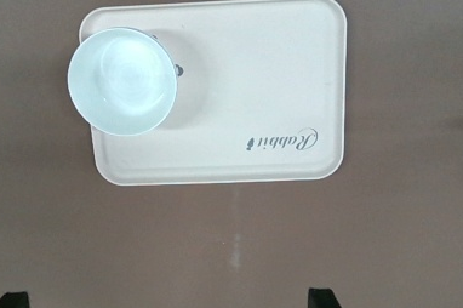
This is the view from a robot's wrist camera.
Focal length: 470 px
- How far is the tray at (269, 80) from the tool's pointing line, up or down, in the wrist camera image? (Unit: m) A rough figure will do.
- 0.08m up.
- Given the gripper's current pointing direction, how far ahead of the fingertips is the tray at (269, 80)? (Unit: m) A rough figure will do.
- Approx. 0.40m.
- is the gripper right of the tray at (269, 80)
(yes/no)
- No.
